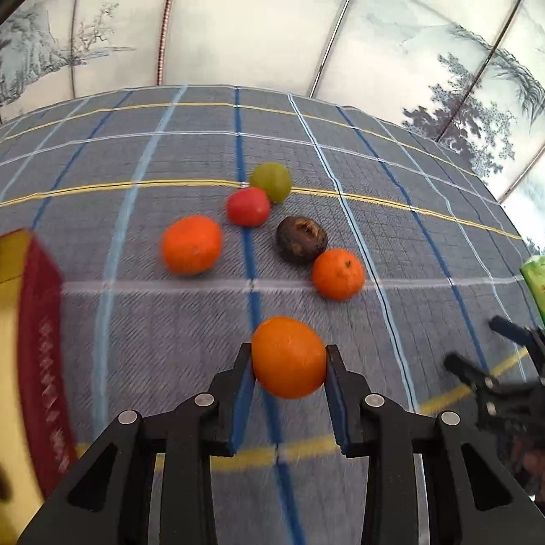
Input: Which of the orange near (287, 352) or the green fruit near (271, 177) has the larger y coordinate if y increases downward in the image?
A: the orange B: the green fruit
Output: A
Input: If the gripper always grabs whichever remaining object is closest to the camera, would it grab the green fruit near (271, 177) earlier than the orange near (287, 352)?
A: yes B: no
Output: B
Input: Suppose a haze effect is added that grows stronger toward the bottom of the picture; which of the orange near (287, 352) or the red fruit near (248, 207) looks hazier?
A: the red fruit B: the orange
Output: B
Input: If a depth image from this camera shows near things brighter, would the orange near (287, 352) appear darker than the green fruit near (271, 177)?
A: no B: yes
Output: A
